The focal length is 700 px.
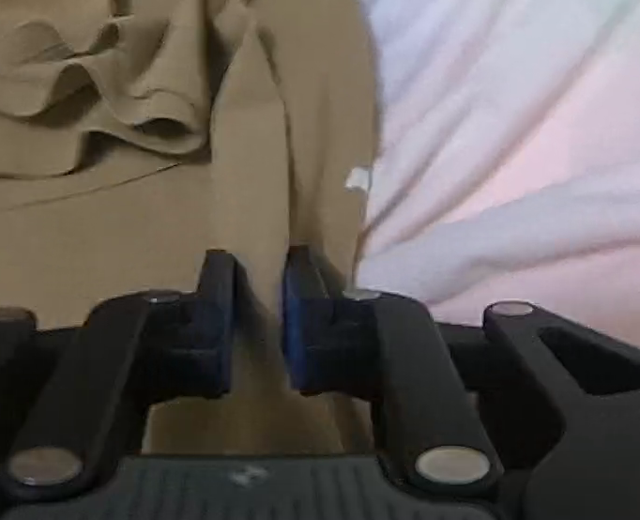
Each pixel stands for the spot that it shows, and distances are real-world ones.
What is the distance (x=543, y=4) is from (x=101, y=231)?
0.135 meters

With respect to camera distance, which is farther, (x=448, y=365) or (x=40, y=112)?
(x=40, y=112)

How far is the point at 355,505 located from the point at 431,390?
2.0 cm

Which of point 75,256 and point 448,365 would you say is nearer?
point 448,365

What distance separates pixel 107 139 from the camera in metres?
0.177

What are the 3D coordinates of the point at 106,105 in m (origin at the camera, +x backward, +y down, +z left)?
(-0.164, -0.037, 0.053)

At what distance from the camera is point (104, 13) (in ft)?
0.703

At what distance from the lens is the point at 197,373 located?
0.093 m

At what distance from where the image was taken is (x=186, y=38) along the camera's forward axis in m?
0.163

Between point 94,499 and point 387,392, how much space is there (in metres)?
0.033

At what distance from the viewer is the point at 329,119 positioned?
17.3 centimetres

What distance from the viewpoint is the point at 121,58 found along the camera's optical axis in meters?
0.168

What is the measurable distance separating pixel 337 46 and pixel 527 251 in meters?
0.078

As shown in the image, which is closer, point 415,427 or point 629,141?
point 415,427

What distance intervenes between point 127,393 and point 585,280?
0.343 ft

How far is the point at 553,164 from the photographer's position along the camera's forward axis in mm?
165

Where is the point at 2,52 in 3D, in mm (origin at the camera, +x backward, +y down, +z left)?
(-181, -58, 93)

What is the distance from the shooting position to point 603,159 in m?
0.161

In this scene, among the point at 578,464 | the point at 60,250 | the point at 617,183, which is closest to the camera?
the point at 578,464

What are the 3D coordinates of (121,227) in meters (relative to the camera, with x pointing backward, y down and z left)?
(-0.165, -0.007, 0.048)

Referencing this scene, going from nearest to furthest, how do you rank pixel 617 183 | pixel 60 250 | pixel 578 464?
pixel 578 464 < pixel 617 183 < pixel 60 250

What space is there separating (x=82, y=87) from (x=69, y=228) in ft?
0.130

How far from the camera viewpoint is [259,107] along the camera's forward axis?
0.163m
